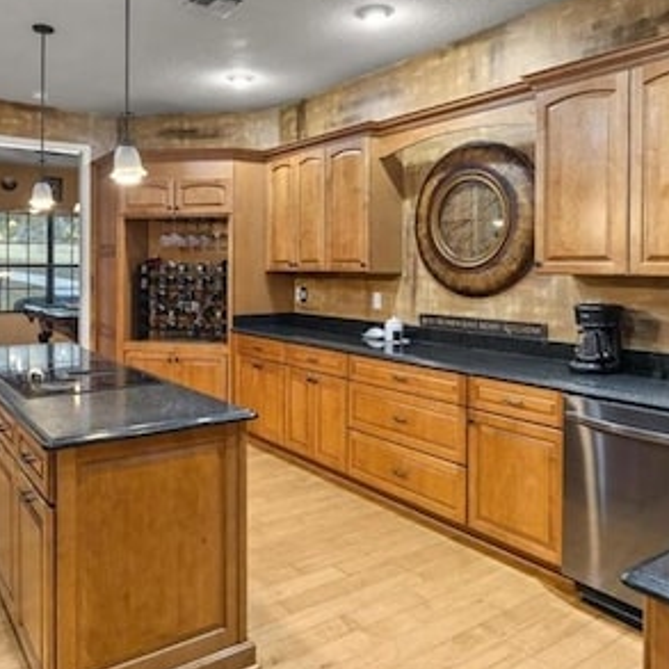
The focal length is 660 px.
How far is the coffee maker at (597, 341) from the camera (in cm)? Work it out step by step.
Opposite edges: (597, 301), (597, 373)
True size ≈ 34.1 cm
Size in pixels = 373 - 301 = 72 px
Distance = focal length * true size / size in pixels = 660 * 34.1 / 72 = 312.6 cm
